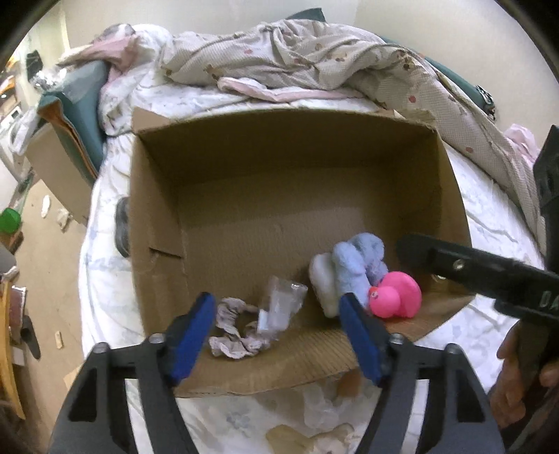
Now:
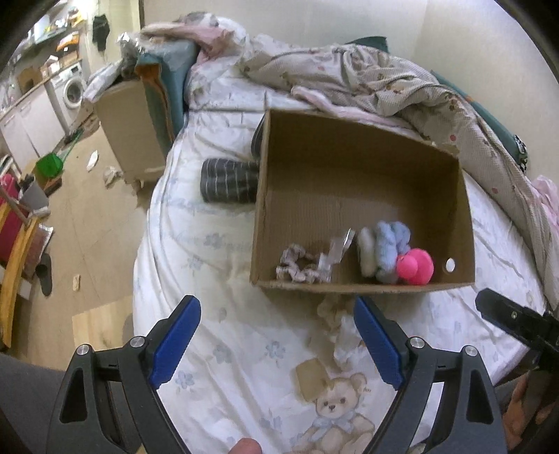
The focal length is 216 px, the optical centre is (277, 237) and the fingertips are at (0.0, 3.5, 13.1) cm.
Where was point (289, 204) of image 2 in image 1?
[211, 243]
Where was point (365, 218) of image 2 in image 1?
[318, 236]
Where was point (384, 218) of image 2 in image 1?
[343, 232]
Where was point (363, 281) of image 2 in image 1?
[328, 322]
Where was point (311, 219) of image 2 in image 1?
[243, 258]
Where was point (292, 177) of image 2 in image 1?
[209, 204]
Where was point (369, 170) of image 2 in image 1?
[313, 168]
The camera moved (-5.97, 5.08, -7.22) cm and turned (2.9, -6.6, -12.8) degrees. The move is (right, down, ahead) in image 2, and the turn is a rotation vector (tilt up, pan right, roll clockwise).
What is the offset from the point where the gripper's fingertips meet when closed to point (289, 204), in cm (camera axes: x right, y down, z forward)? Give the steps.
In image 1: (211, 243)
Lens distortion: small
With the camera's turn undone = (211, 243) rotated by (-2.9, 6.6, 12.8) degrees = (236, 242)
Parallax in x = 236 − 289 = -53 px
Pixels from centre = 236 − 277 = -41 px
Depth = (focal length × move right − pixels from centre × move ahead) / parallax = (216 × (-5.97) − (-41) × (-7.22)) / (-53) = (-1289.52 − 296.02) / (-53) = -1585.54 / (-53) = 29.9 cm
Right of the camera ≈ 1.8 cm
Down from the camera ≈ -4.7 cm
From the fingertips = (right, down, depth) − fingertips = (1.8, -4.7, 29.9) − (0.0, 3.5, 13.1) = (1.8, -8.2, 16.8) cm
If I closed now, would that point be between the fingertips? no
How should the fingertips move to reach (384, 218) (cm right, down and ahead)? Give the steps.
In image 1: (343, 232)
Lens distortion: small
With the camera's turn undone = (343, 232) rotated by (-2.9, 6.6, 12.8) degrees = (369, 261)
Parallax in y = 261 − 218 = 43 px
Pixels from centre = 261 − 237 = 24 px
Depth = (focal length × move down − pixels from centre × move ahead) / parallax = (216 × 5.08 − 24 × (-7.22)) / 43 = (1097.28 − (-173.28)) / 43 = 1270.56 / 43 = 29.5 cm
Right of the camera ≈ 16.1 cm
Down from the camera ≈ -2.9 cm
From the fingertips = (right, down, depth) − fingertips = (16.1, -2.9, 29.5) − (0.0, 3.5, 13.1) = (16.1, -6.4, 16.4) cm
If I closed now, would that point be between the fingertips? no
